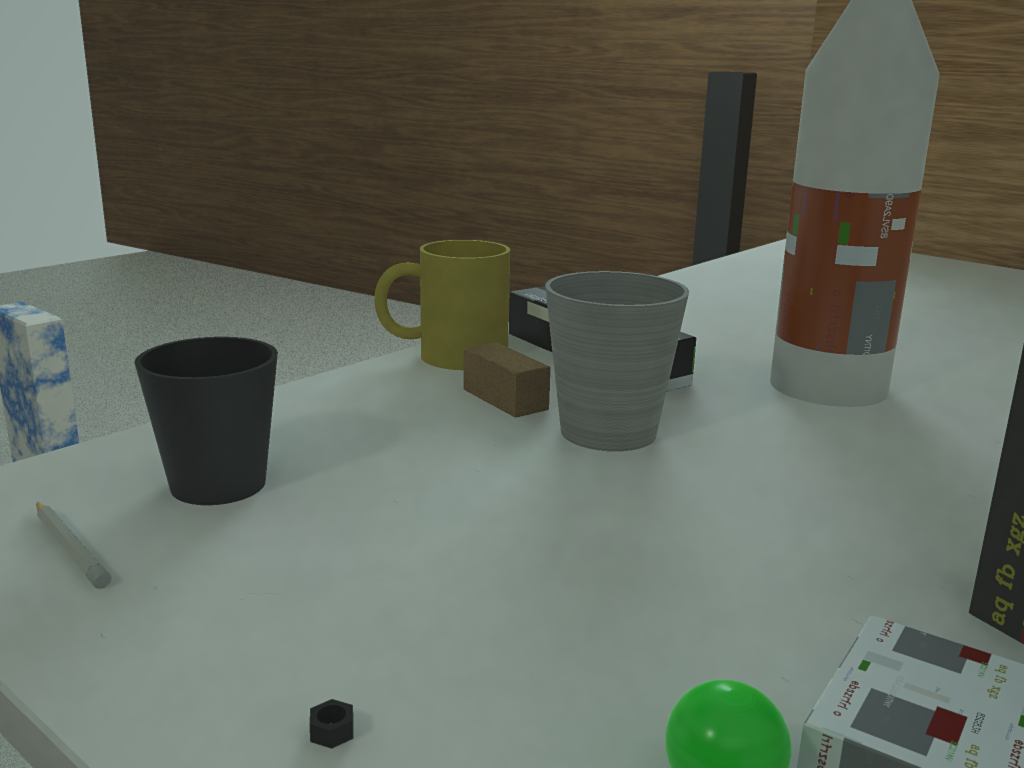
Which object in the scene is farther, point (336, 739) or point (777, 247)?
point (777, 247)

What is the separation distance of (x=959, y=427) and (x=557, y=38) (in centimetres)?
318.4

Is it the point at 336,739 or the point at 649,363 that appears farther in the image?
the point at 649,363

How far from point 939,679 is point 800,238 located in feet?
1.320

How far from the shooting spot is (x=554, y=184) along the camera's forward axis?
3764 millimetres

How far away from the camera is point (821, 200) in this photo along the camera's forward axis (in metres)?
0.684

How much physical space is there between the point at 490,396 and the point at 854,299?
266mm

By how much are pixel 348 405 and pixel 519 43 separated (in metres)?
3.253

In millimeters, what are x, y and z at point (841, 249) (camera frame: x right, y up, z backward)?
(229, 94, -684)

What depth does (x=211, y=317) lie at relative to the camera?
404.8cm

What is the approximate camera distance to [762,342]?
2.848ft

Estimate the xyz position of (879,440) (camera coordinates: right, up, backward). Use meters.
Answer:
(0.247, -0.038, -0.660)

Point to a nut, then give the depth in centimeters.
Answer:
(325, 726), 36.4 centimeters

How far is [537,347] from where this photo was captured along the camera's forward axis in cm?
84.0

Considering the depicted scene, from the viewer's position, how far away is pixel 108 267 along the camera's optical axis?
15.896 ft

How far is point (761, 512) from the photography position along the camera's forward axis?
1.823 ft

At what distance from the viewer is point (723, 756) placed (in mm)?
320

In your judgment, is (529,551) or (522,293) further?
(522,293)
